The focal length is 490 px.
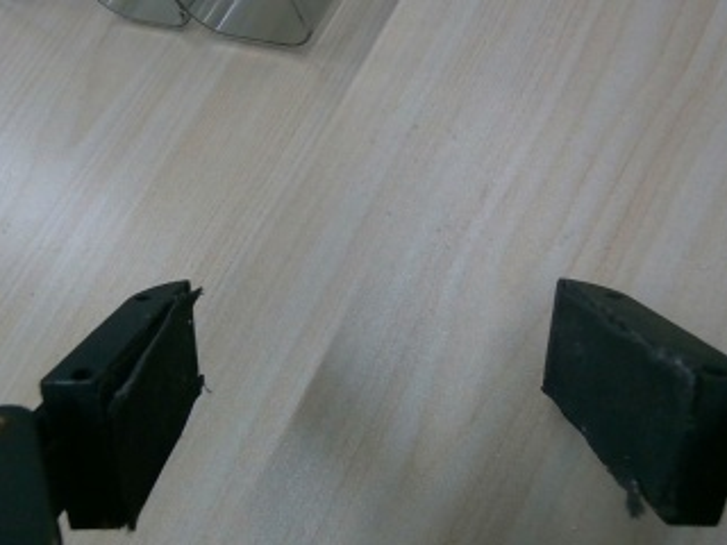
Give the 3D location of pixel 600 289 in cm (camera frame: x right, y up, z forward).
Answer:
(4.2, -0.3, 8.9)

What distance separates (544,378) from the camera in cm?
11.3

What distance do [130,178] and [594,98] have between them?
0.15m

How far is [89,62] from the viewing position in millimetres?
212

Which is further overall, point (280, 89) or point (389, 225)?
point (280, 89)

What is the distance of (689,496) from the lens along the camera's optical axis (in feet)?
0.22

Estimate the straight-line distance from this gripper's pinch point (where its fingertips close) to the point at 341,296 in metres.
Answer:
0.02

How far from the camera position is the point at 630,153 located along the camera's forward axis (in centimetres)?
12.5

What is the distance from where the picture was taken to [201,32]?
0.20 meters

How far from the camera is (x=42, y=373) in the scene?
156mm

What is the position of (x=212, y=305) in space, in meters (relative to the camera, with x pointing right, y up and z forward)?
(-0.046, -0.010, 0.145)

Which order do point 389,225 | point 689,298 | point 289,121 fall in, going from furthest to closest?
point 289,121 → point 389,225 → point 689,298

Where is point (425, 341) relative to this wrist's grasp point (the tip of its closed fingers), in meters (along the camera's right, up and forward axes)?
(0.012, -0.011, 0.010)

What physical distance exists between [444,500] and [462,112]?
0.337ft

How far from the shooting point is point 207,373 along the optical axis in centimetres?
13.7

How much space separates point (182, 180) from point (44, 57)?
128 millimetres

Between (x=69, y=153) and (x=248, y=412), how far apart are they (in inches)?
5.50

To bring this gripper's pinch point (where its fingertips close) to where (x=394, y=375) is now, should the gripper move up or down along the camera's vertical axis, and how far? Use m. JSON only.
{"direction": "down", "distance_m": 0.019}

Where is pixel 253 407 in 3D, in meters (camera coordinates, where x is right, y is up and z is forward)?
(-0.030, -0.036, 0.130)

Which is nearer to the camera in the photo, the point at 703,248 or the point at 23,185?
the point at 703,248

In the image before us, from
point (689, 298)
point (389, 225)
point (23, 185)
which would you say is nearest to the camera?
point (689, 298)

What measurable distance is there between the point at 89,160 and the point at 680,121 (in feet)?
0.64

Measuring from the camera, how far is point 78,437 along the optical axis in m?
0.06

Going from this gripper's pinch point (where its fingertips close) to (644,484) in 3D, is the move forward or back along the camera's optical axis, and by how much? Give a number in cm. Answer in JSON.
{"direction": "back", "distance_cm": 4.1}

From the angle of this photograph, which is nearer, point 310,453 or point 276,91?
point 310,453

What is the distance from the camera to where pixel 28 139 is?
20.5 centimetres

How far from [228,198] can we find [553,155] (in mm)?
98
